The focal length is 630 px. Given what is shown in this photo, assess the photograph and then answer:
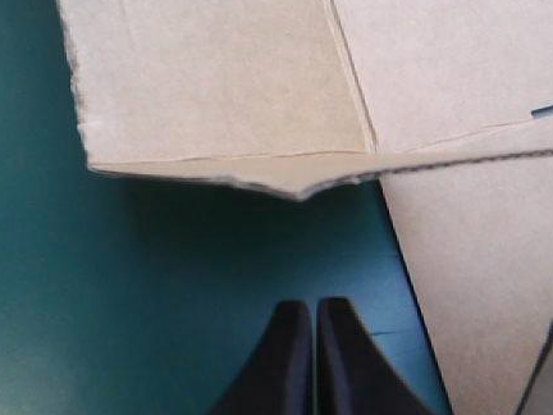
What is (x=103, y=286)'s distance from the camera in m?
0.208

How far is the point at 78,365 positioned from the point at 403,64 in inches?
5.83

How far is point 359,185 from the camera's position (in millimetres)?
215

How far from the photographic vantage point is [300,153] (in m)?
0.213

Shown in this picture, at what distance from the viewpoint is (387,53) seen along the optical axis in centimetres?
22.6

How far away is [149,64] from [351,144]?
0.075 m

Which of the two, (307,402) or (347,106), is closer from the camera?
(307,402)

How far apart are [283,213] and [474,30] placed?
98 millimetres

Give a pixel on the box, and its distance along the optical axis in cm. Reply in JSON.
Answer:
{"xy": [480, 19], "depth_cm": 22.8}

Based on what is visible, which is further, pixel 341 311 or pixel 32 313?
pixel 32 313

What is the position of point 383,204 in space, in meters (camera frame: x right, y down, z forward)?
(0.036, -0.001, 0.213)

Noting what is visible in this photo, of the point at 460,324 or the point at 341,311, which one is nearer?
the point at 341,311

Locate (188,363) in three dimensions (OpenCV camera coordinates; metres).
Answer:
(-0.027, 0.049, 0.202)

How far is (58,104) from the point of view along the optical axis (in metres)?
0.223

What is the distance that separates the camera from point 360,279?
8.17 inches

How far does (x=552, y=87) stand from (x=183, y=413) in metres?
0.166

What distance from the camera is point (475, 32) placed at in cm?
22.7

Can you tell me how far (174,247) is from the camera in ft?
0.691
